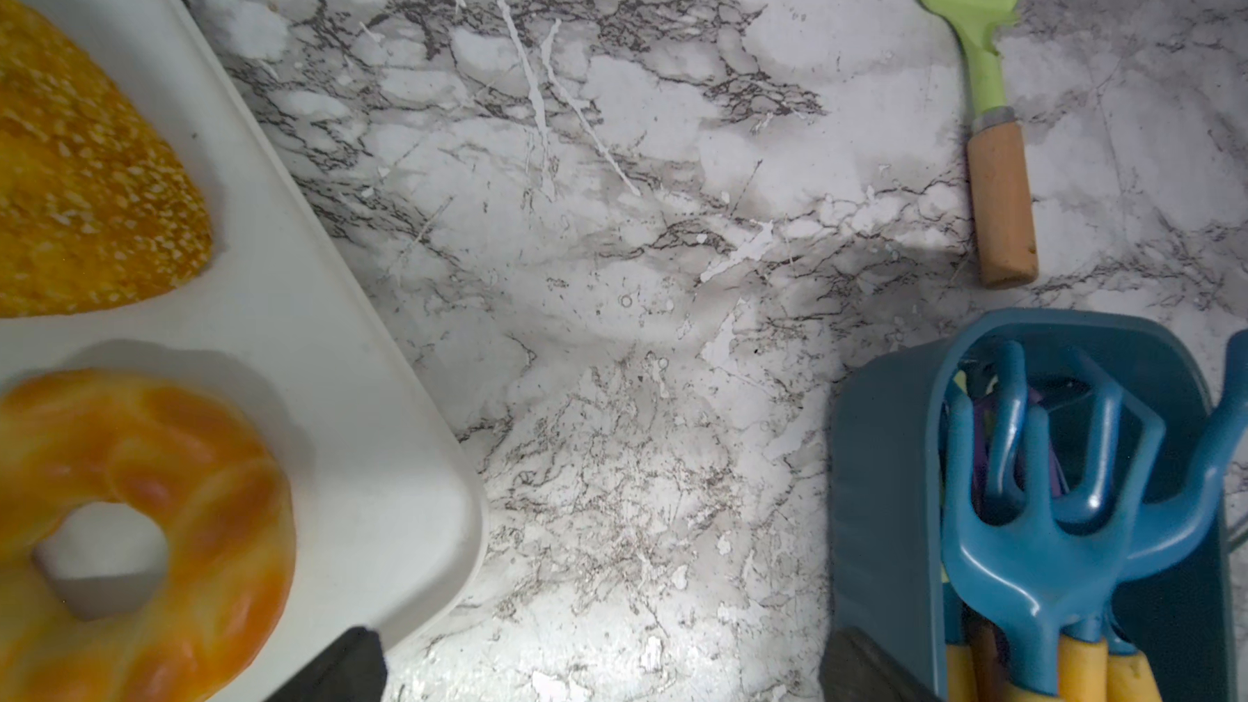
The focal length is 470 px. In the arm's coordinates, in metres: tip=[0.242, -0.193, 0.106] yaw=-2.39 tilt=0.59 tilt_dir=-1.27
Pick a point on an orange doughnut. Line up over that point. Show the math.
Orange doughnut: at (76, 682)
Where the gripper would land: (526, 531)
Gap right in the image: about -0.129 m
Gap up in the image: about -0.023 m
Image right, in the arm's axes = (cos(yaw), sin(yaw)) = (cos(-2.39), sin(-2.39)) = (-0.731, -0.683)
Image up, in the arm's axes = (-sin(yaw), cos(yaw)) = (0.683, -0.731)
Move = gap right * image right + gap up * image up = -0.129 * (-0.731, -0.683) + (-0.023) * (0.683, -0.731) = (0.079, 0.105) m
Target = tip + move = (0.242, -0.193) + (0.079, 0.105) = (0.321, -0.088) m
Length of the move = sqrt(0.079^2 + 0.105^2) = 0.131 m
Lined up to begin with (within 0.02 m)? 0.131 >= 0.02, so no
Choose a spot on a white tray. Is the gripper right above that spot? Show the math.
White tray: at (271, 331)
Where the gripper would land: (526, 531)
Gap right in the image: about -0.092 m
Gap up in the image: about 0.073 m
Image right, in the arm's axes = (cos(yaw), sin(yaw)) = (cos(-2.39), sin(-2.39)) = (-0.731, -0.683)
Image up, in the arm's axes = (-sin(yaw), cos(yaw)) = (0.683, -0.731)
Move = gap right * image right + gap up * image up = -0.092 * (-0.731, -0.683) + 0.073 * (0.683, -0.731) = (0.117, 0.009) m
Target = tip + move = (0.242, -0.193) + (0.117, 0.009) = (0.359, -0.184) m
Length of the move = sqrt(0.117^2 + 0.009^2) = 0.117 m
Lined up (within 0.02 m)? 0.117 >= 0.02, so no
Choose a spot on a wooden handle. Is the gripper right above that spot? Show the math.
Wooden handle: at (999, 183)
Where the gripper would land: (526, 531)
Gap right in the image: about 0.235 m
Gap up in the image: about 0.154 m
Image right, in the arm's axes = (cos(yaw), sin(yaw)) = (cos(-2.39), sin(-2.39)) = (-0.731, -0.683)
Image up, in the arm's axes = (-sin(yaw), cos(yaw)) = (0.683, -0.731)
Move = gap right * image right + gap up * image up = 0.235 * (-0.731, -0.683) + 0.154 * (0.683, -0.731) = (-0.067, -0.273) m
Target = tip + move = (0.242, -0.193) + (-0.067, -0.273) = (0.175, -0.466) m
Length of the move = sqrt((-0.067)^2 + (-0.273)^2) = 0.281 m
Lined up (within 0.02 m)? 0.281 >= 0.02, so no
